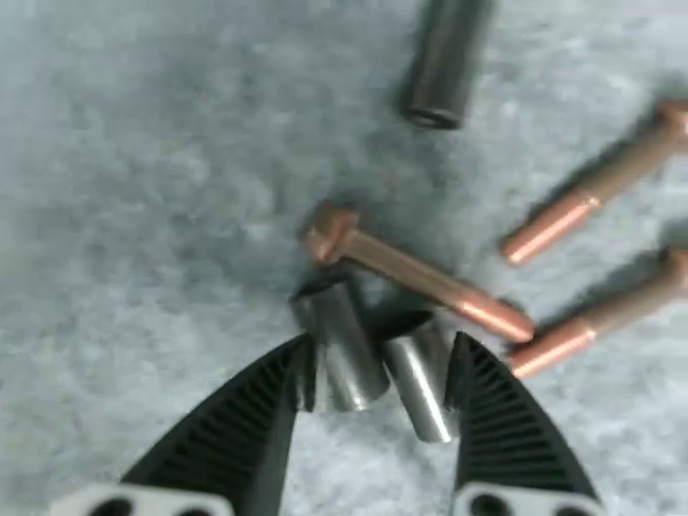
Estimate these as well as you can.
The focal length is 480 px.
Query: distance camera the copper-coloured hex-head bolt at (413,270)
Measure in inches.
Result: 5.2
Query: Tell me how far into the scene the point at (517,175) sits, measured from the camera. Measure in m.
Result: 0.144
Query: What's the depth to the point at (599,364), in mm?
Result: 153
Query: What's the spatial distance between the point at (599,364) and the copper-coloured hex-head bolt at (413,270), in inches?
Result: 2.8
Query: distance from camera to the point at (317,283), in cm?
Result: 13.3
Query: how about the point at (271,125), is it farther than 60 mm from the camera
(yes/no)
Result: Yes
